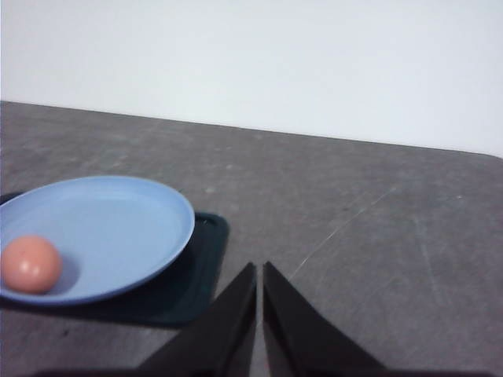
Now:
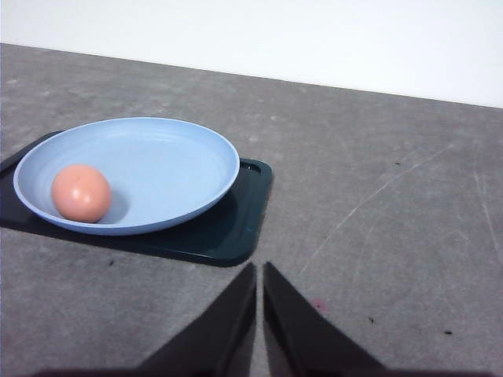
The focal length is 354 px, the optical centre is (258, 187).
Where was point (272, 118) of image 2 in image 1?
[228, 167]
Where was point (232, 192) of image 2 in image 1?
[189, 248]
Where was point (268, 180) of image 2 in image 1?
[224, 233]
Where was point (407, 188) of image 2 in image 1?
[354, 234]
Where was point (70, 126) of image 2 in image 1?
[22, 187]
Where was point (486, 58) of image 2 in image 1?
[421, 106]
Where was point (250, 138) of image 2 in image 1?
[206, 190]
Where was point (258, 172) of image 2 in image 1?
[214, 226]
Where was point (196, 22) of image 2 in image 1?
[153, 75]
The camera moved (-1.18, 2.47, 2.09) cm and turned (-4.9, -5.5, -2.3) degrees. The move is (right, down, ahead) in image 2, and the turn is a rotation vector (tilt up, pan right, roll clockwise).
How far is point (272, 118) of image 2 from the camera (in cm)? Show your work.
Same point in image 1: (228, 167)
Lens distortion: small
Corrected for the turn = (228, 167) rotated by (4.9, 5.5, 2.3) degrees = (263, 136)
Parallax in y = 136 - 118 = 18 px
Pixels from centre = 136 - 187 = -51 px
Depth = (focal length × move down - pixels from centre × move ahead) / parallax = (354 × 2.47 - (-51) × 2.09) / 18 = (874.38 - (-106.59)) / 18 = 980.97 / 18 = 54.5 cm
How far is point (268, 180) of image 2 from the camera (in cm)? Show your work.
Same point in image 1: (224, 233)
Lens distortion: small
Corrected for the turn = (224, 233) rotated by (4.9, 5.5, 2.3) degrees = (257, 202)
Parallax in y = 202 - 180 = 22 px
Pixels from centre = 202 - 187 = 15 px
Depth = (focal length × move down - pixels from centre × move ahead) / parallax = (354 × 2.47 - 15 × 2.09) / 22 = (874.38 - 31.35) / 22 = 843.03 / 22 = 38.3 cm
